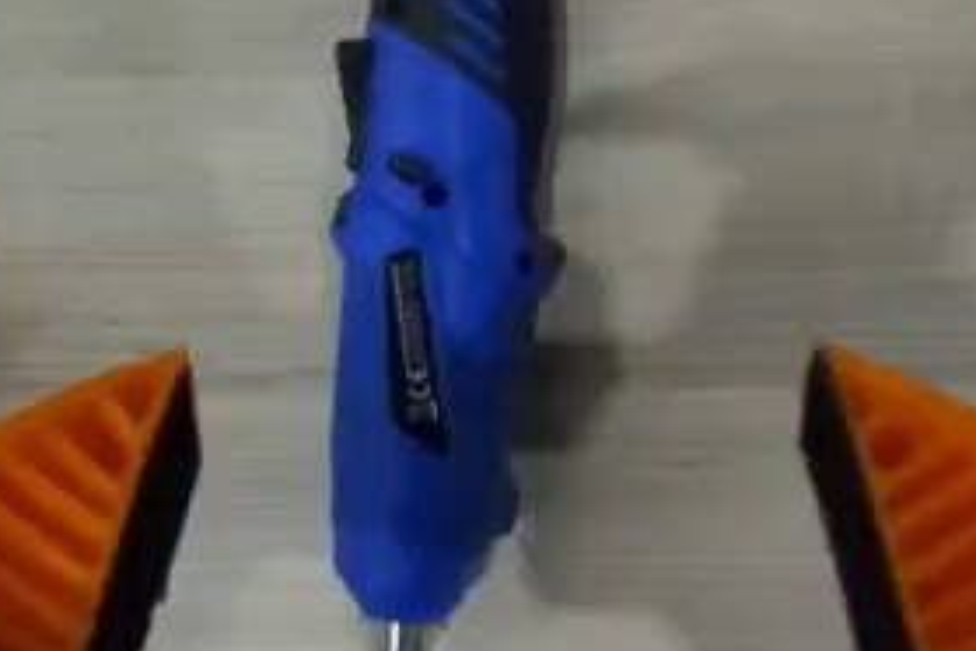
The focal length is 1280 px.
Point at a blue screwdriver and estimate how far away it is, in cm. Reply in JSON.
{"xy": [449, 71], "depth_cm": 31.8}
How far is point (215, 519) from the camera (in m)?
0.369
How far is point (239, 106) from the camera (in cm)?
36.0
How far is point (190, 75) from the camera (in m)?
0.361
